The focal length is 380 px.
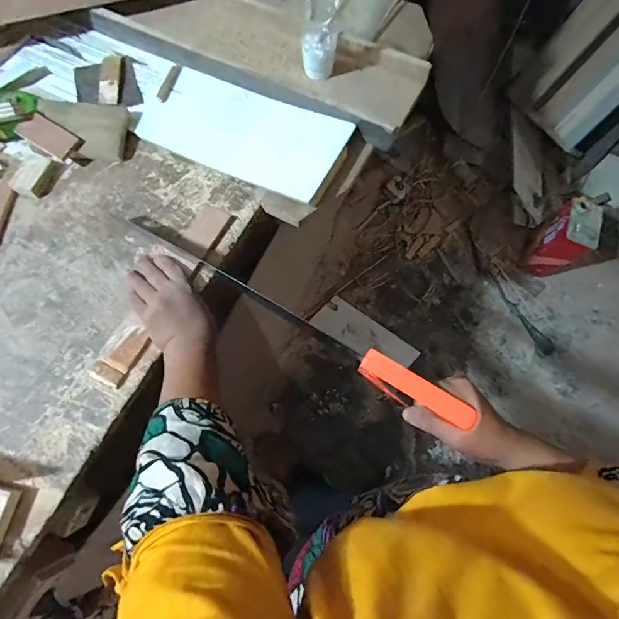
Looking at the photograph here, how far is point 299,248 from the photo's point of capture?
54.14 inches

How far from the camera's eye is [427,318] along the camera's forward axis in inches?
54.16

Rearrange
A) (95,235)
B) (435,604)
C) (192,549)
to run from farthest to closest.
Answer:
1. (95,235)
2. (192,549)
3. (435,604)

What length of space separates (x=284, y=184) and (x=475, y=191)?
106.5 cm

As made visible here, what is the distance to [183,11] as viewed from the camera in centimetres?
67.0

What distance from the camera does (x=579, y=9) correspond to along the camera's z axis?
1467 mm

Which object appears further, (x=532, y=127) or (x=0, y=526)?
(x=532, y=127)

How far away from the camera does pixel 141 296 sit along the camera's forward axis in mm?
479

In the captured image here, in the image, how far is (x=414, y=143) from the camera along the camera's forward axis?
1515mm

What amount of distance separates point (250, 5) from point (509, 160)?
1.228 m

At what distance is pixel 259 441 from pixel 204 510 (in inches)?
38.86

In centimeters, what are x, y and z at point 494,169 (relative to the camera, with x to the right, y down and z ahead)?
(72.9, -55.3, 151.5)

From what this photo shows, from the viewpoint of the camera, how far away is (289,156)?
2.357ft

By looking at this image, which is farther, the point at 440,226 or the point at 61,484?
the point at 440,226

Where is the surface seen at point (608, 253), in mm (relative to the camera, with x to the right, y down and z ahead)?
(1145, -216, 1468)

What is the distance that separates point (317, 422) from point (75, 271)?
3.044 ft

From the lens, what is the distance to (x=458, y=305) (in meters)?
1.400

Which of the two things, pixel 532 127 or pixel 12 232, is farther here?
pixel 532 127

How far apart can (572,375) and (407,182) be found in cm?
91.6

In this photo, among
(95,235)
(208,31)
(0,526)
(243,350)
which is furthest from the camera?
(243,350)

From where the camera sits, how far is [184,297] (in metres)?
0.475

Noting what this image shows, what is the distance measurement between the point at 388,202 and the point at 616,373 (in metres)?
1.007

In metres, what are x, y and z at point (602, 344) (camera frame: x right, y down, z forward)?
(1.028, 0.123, 1.346)
